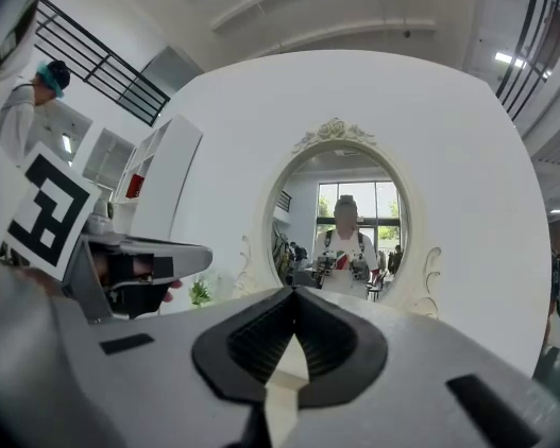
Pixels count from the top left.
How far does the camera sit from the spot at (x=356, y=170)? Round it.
About 0.49 meters from the camera.
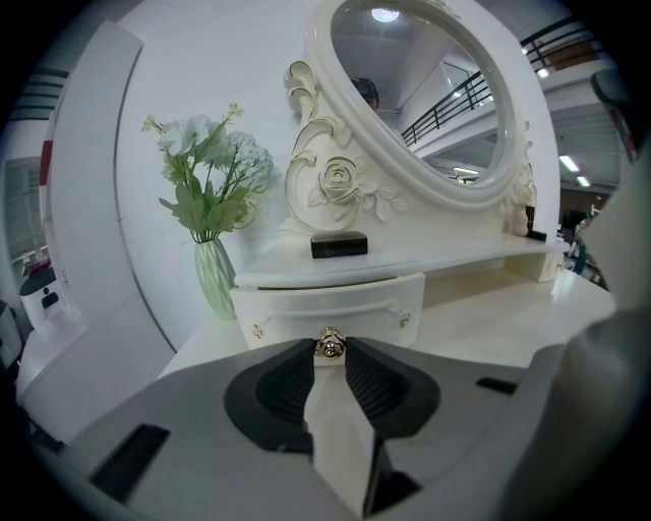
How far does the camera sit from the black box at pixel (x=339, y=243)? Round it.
About 0.16 meters from the camera.
